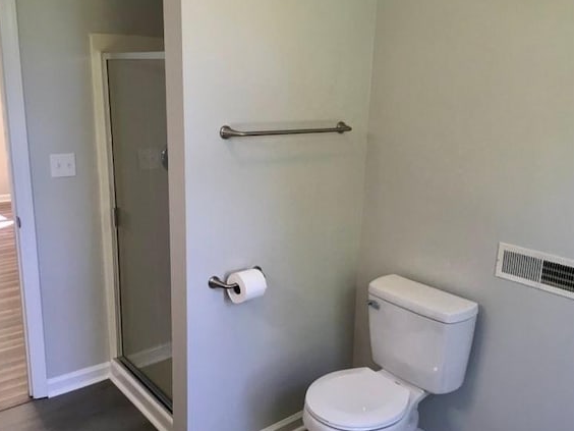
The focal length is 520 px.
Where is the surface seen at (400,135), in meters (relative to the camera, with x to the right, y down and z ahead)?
(0.48, -0.34, 2.21)

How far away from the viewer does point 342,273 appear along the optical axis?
2.45 meters

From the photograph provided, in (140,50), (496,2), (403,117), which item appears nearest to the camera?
(496,2)

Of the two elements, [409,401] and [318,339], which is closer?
[409,401]

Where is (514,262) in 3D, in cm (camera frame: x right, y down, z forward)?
(82, 17, 190)

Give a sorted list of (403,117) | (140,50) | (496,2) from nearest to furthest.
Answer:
(496,2)
(403,117)
(140,50)

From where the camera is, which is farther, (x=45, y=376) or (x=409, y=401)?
(x=45, y=376)

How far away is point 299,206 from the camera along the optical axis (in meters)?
2.19

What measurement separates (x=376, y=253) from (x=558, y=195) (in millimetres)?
850

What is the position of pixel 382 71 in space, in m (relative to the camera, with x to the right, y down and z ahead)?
(0.41, -0.61, 2.24)

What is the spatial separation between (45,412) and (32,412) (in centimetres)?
6

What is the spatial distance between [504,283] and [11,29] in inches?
88.3

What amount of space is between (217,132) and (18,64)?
106 centimetres

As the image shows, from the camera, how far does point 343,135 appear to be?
227 cm

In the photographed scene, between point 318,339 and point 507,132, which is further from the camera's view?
point 318,339

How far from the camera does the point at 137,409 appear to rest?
2528mm

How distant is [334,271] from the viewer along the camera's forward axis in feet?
7.93

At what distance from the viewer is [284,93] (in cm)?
201

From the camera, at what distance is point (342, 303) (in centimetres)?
250

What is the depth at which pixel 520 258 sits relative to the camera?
188cm

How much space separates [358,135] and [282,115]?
0.45m

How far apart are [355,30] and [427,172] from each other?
67 centimetres

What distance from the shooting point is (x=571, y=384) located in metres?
1.79
